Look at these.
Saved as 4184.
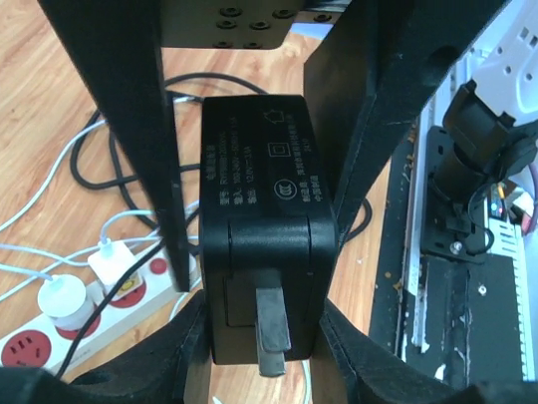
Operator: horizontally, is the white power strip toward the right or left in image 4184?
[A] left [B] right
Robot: [A]
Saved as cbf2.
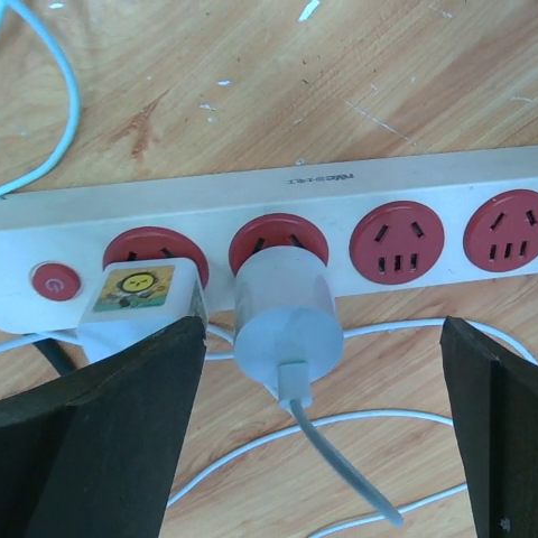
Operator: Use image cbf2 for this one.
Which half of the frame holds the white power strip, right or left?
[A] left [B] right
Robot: [A]
